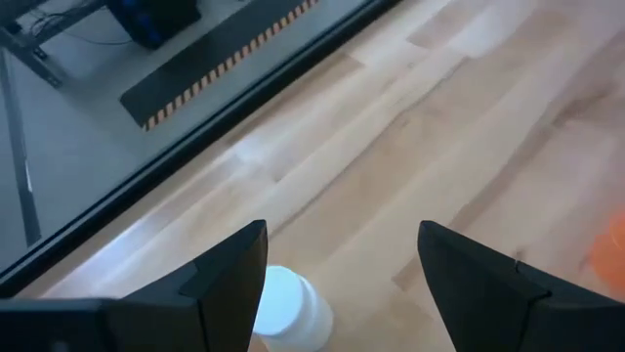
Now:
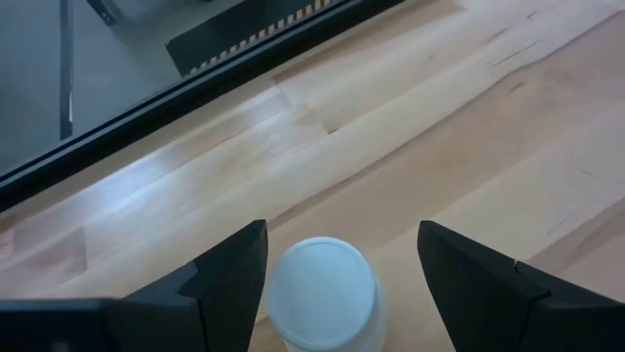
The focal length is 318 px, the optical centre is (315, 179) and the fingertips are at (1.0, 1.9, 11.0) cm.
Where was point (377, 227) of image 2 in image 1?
[318, 249]
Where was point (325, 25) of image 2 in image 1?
[262, 93]
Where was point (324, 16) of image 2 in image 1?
[260, 85]
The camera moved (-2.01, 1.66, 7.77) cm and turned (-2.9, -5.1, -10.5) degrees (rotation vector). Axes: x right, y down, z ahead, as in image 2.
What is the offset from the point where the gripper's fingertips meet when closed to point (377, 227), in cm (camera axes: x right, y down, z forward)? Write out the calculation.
In image 1: (318, 249)
Lens distortion: small
With the camera's turn undone = (318, 249) rotated by (2.9, 5.1, 10.5) degrees = (335, 235)
Parallax in x = 335 - 377 = -42 px
Pixels from centre = 335 - 315 = 20 px
Depth = (focal length * move right - pixels from centre * move ahead) / parallax = (318 * (-2.01) - 20 * 7.77) / (-42) = (-639.18 - 155.4) / (-42) = -794.58 / (-42) = 18.9 cm
Right of the camera = (x - centre x) * depth / focal length = (377 - 315) * 18.9 / 318 = 3.7 cm
Down from the camera = (y - centre y) * depth / focal length = (227 - 179) * 18.9 / 318 = 2.9 cm
Offset = (right, down, depth) - fingertips = (3.7, 2.9, 18.9) - (1.0, 1.9, 11.0) = (2.7, 1.0, 7.9) cm
If I closed now, would that point be between the fingertips? no
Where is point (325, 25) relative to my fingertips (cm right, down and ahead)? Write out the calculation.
In image 1: (262, 93)
Lens distortion: small
With the camera's turn undone = (262, 93) rotated by (2.9, 5.1, 10.5) degrees = (308, 71)
Parallax in y = 71 - 25 = 46 px
Pixels from centre = 71 - 179 = -108 px
Depth = (focal length * move down - pixels from centre * move ahead) / parallax = (318 * 1.66 - (-108) * 7.77) / 46 = (527.88 - (-839.16)) / 46 = 1367.04 / 46 = 29.7 cm
Right of the camera = (x - centre x) * depth / focal length = (325 - 315) * 29.7 / 318 = 0.9 cm
Down from the camera = (y - centre y) * depth / focal length = (25 - 179) * 29.7 / 318 = -14.4 cm
Offset = (right, down, depth) - fingertips = (0.9, -14.4, 29.7) - (1.0, 1.9, 11.0) = (-0.1, -16.3, 18.7) cm
If I closed now, would that point be between the fingertips? no
